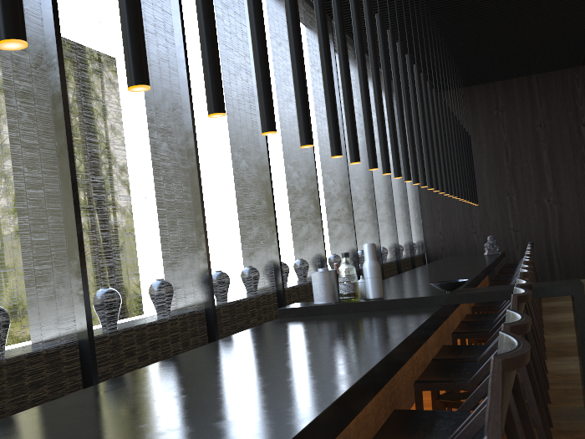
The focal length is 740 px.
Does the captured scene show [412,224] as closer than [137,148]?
No

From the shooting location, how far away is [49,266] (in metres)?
3.43

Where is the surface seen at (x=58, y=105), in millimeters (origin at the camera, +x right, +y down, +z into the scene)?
(-1149, -559, 3602)

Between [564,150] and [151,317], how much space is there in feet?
38.5

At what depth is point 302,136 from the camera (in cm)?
339

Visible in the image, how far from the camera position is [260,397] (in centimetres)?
211

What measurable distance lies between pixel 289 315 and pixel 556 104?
36.7ft

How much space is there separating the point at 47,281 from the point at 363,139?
7647mm

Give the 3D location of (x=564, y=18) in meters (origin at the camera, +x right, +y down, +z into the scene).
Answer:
(3.80, -2.80, 10.75)

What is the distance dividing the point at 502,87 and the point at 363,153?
5108 millimetres

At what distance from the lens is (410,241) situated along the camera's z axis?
13554 millimetres

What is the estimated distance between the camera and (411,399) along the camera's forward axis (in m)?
4.92

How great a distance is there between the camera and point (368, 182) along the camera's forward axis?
10752 mm

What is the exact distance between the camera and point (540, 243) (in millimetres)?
14354

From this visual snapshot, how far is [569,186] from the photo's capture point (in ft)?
46.6

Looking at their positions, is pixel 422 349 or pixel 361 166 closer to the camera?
pixel 422 349

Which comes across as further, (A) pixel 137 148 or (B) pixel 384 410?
(A) pixel 137 148

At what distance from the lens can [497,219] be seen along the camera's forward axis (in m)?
14.6

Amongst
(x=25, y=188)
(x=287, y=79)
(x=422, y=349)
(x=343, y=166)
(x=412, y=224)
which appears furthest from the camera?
(x=412, y=224)

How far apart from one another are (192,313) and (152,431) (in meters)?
3.02

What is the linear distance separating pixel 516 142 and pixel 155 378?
12.9 metres

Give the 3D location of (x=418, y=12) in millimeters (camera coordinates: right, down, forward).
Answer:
(1573, -2602, 9535)

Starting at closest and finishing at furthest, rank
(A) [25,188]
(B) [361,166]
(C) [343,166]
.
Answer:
1. (A) [25,188]
2. (C) [343,166]
3. (B) [361,166]
